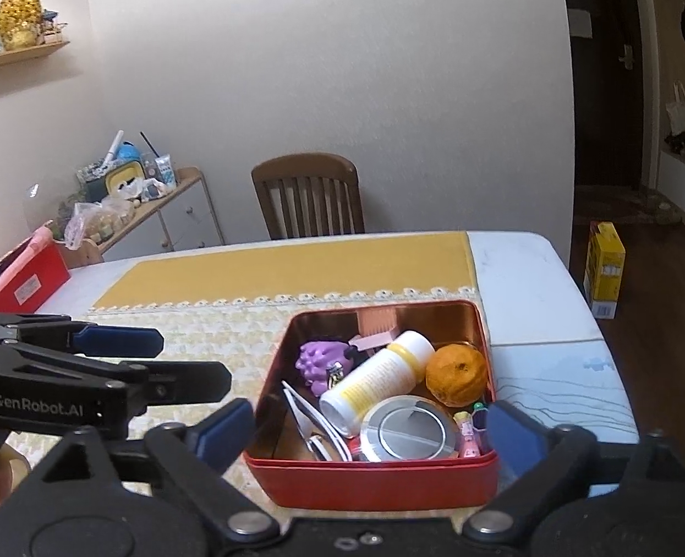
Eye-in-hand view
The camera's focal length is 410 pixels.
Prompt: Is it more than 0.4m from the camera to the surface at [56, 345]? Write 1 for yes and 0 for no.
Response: 0

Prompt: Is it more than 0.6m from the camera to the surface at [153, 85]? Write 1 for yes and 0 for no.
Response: 1

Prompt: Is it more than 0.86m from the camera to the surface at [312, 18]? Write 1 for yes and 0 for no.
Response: 1

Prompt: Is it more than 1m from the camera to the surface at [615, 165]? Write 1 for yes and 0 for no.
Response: 1

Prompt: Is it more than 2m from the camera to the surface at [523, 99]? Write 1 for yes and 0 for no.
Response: 0

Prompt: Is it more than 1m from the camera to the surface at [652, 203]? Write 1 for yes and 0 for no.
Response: 1

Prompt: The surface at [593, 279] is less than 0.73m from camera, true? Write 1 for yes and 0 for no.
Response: 0

